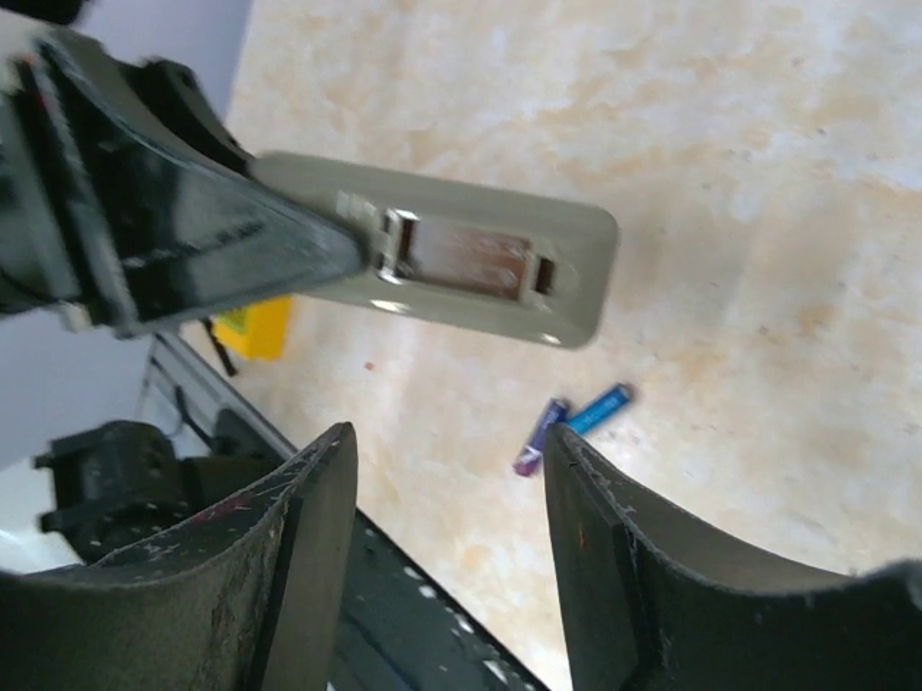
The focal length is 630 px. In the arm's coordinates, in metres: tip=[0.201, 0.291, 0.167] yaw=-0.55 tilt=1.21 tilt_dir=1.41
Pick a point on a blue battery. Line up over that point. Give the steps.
Blue battery: at (608, 403)
Going straight down, the gripper lands at: (720, 447)
Gap right in the picture ≈ -0.046 m
Gap up in the picture ≈ 0.020 m
Picture right, in the arm's axes = (cos(yaw), sin(yaw)) = (cos(-0.55), sin(-0.55)) = (0.853, -0.523)
Picture up, in the arm's axes = (-sin(yaw), cos(yaw)) = (0.523, 0.853)
Move = gap right · picture right + gap up · picture up = -0.046 · (0.853, -0.523) + 0.020 · (0.523, 0.853) = (-0.029, 0.041) m
Goal = tip + move = (0.201, 0.291) + (-0.029, 0.041) = (0.172, 0.332) m
Length of the move = √((-0.029)² + 0.041²) = 0.050 m
Lined up to begin with (within 0.02 m)? 0.050 ≥ 0.02, so no
